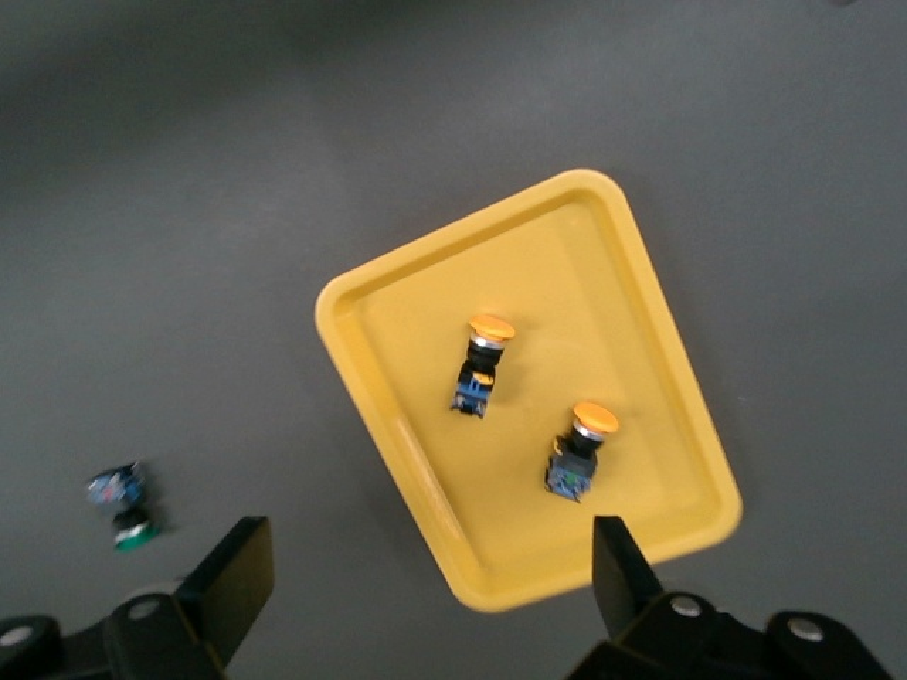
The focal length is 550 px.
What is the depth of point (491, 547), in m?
0.523
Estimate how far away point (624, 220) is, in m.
0.412
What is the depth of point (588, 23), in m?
0.410
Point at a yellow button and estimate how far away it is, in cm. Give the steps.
Pixel: (597, 418)
Edge pixels: (574, 407), (617, 429)
Span in pixels = √((617 - 574)² + (429 - 407)²) = 48 px
Physical span ≈ 3.9 cm
Distance = focal length · physical span / span in pixels = 550 · 3.9 / 48 = 44.7 cm
